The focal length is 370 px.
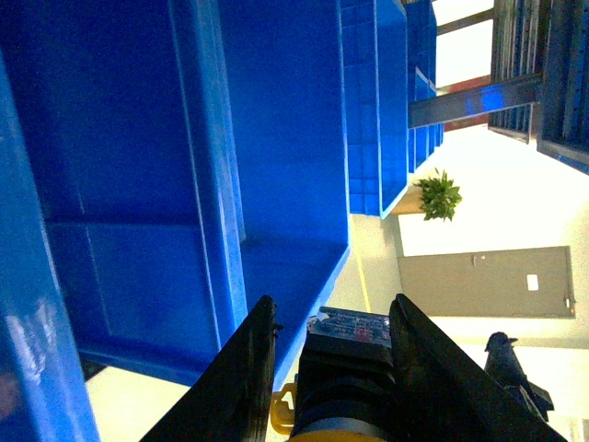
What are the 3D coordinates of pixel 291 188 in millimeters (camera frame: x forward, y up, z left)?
(529, 54, 4)

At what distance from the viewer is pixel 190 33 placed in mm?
170

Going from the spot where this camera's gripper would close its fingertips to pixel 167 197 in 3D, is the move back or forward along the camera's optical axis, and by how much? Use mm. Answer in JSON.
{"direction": "forward", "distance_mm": 104}

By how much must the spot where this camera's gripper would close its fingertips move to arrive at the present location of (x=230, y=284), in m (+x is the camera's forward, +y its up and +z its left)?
(0.107, -0.012, 0.045)

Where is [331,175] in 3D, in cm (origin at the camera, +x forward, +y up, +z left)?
(51.1, 7.0, -5.3)

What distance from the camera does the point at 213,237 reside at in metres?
0.200

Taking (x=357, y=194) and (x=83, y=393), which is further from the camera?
(x=357, y=194)

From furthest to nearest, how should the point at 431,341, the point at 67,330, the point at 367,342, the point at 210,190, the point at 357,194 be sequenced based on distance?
the point at 357,194 → the point at 210,190 → the point at 67,330 → the point at 367,342 → the point at 431,341

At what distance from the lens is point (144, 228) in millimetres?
217

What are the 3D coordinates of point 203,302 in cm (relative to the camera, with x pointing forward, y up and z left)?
(22.1, -4.6, 5.4)

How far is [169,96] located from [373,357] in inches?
6.27

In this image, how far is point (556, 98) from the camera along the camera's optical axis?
2.694 ft

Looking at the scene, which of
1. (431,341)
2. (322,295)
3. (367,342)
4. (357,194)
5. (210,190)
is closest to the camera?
(431,341)

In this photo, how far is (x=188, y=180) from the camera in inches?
7.75

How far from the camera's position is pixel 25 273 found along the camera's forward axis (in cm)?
11.2

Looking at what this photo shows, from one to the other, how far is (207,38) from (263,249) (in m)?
0.377

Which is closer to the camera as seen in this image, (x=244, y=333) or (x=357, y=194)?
(x=244, y=333)

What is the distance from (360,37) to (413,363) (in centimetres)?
60.9

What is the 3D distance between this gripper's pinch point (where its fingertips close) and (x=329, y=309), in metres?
0.017

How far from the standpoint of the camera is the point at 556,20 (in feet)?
2.593

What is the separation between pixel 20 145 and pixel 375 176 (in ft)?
2.012

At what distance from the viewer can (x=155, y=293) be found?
0.233 meters

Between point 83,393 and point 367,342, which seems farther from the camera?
point 83,393

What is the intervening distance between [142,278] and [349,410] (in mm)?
186

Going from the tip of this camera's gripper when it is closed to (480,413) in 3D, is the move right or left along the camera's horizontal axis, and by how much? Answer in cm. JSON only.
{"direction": "right", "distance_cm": 2.2}

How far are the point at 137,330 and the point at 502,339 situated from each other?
31.4cm

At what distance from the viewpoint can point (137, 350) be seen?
259mm
